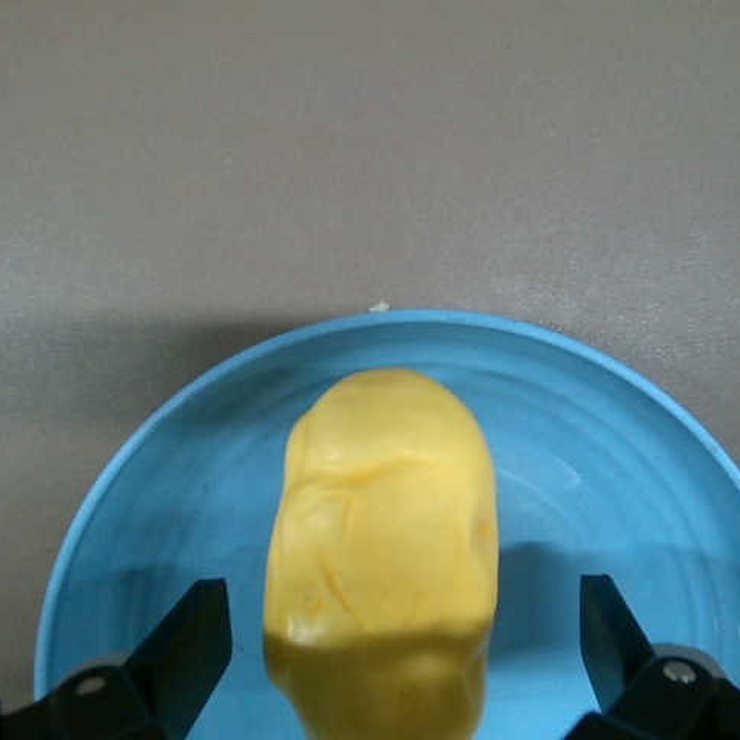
(1) Which way to the plate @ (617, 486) from the tool tip, left or right?
[a] right
[b] left
Solution: a
(2) Is moving up or moving down in the wrist cam view what aims the gripper at the plate?
[a] up
[b] down
Solution: a
